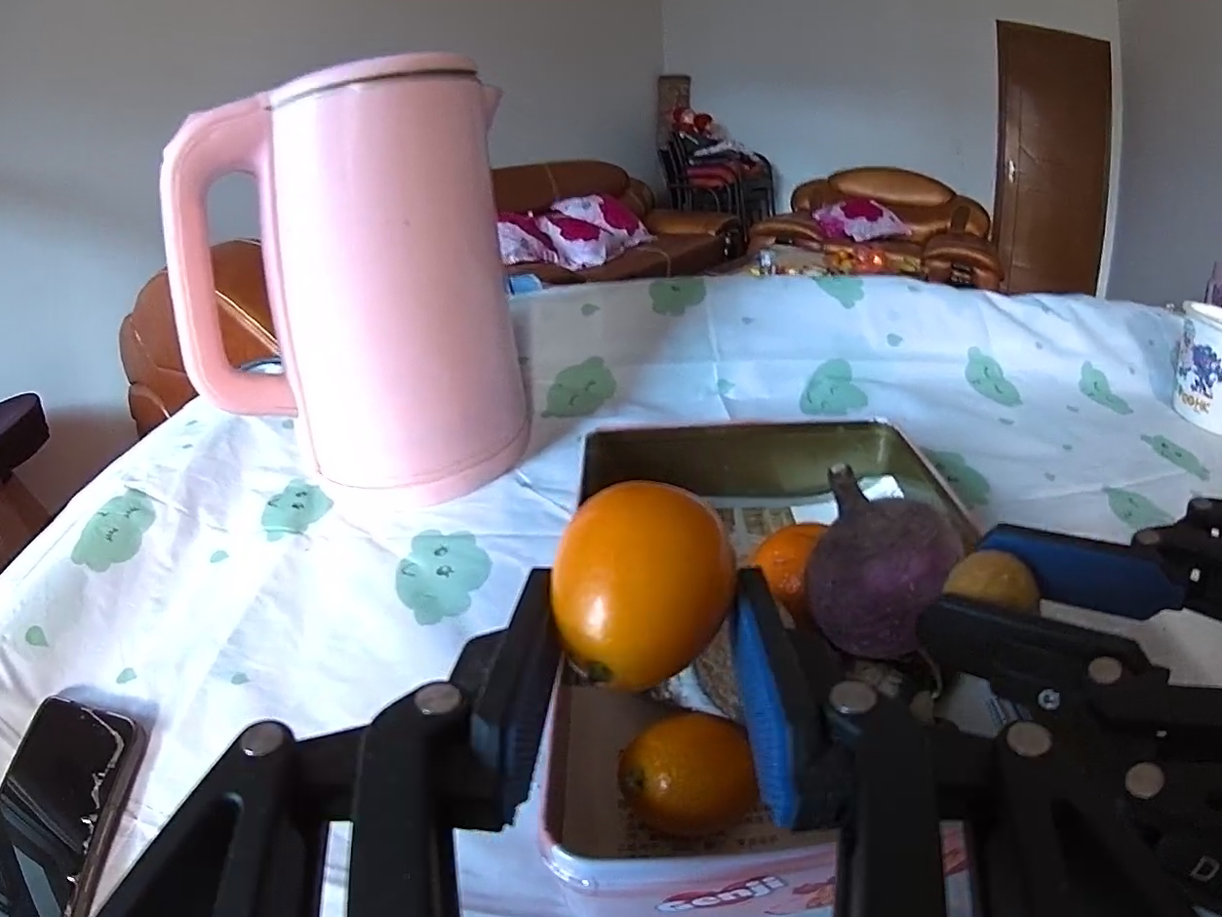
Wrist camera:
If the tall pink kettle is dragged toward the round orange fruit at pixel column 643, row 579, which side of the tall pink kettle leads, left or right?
Right

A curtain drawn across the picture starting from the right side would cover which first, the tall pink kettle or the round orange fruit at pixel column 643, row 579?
The round orange fruit

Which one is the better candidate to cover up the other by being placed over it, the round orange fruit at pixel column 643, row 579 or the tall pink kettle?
The tall pink kettle

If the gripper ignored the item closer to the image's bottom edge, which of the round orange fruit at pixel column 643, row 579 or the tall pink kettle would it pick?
The tall pink kettle

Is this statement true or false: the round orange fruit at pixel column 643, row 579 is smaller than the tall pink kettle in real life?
True

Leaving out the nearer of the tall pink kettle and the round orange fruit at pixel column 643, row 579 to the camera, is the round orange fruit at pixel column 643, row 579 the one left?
No

